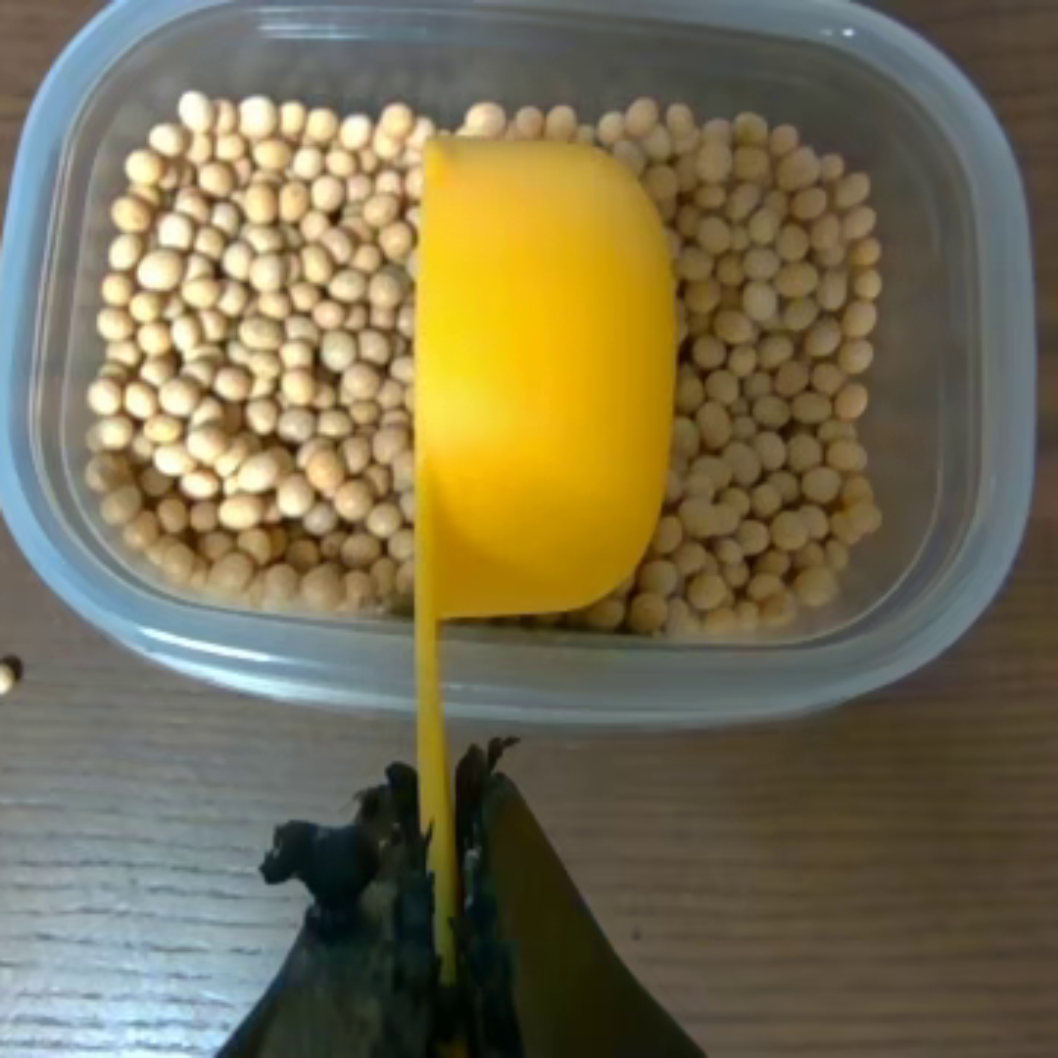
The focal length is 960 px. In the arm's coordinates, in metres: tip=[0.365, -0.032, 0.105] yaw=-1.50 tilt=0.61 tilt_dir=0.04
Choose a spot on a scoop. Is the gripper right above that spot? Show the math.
Scoop: pixel (548, 274)
Going straight down, the gripper lands at: (407, 779)
Gap right in the image ≈ 0.018 m
Gap up in the image ≈ 0.075 m
Image right, in the arm's axes = (cos(yaw), sin(yaw)) = (cos(-1.50), sin(-1.50)) = (0.071, -0.997)
Image up, in the arm's axes = (-sin(yaw), cos(yaw)) = (0.997, 0.071)
Move = gap right × image right + gap up × image up = 0.018 × (0.071, -0.997) + 0.075 × (0.997, 0.071) = (0.076, -0.013) m
New position = tip + move = (0.365, -0.032) + (0.076, -0.013) = (0.441, -0.045) m
Length of the move = √(0.076² + (-0.013)²) = 0.077 m
Lined up (within 0.02 m)? 0.077 ≥ 0.02, so no
